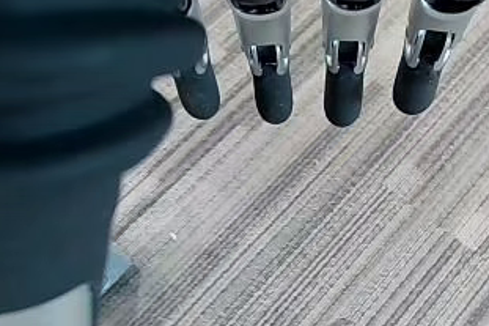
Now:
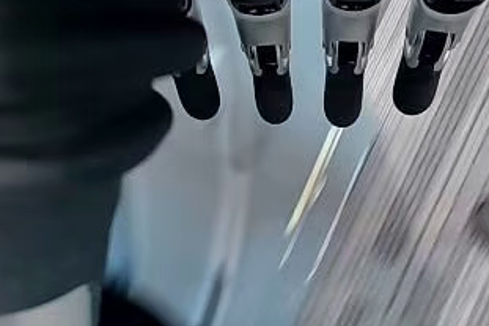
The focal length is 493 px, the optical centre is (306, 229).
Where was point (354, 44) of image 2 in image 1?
on the gripper
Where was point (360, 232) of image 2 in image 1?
out of view
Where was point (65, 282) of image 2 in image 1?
on the gripper
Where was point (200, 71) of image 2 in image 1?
on the gripper
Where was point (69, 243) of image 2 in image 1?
on the gripper
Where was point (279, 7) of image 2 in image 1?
on the gripper
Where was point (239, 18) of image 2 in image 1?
on the gripper
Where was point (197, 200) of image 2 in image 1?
out of view
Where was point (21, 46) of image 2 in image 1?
on the gripper
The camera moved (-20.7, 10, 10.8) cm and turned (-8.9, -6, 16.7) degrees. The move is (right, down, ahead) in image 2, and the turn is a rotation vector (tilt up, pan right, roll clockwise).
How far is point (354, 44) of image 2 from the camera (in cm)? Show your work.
In image 1: it moves with the camera, so can't triangulate
Estimated depth ≈ 16.4 cm
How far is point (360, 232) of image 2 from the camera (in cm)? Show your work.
In image 1: out of view, so can't triangulate
Estimated depth ≈ 48.4 cm
